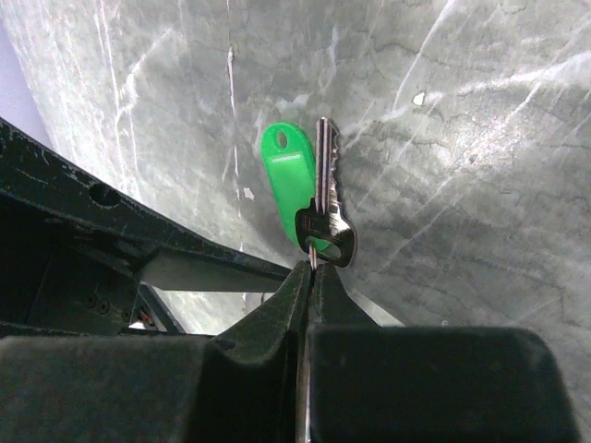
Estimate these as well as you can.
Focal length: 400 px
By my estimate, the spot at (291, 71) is 12.8 centimetres from the camera.
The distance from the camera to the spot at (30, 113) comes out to 59.9 centimetres.
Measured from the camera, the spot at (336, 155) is 12.6 centimetres away.
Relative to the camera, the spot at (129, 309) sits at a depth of 17.8 centimetres.
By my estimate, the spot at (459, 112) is 8.7 centimetres from the camera.
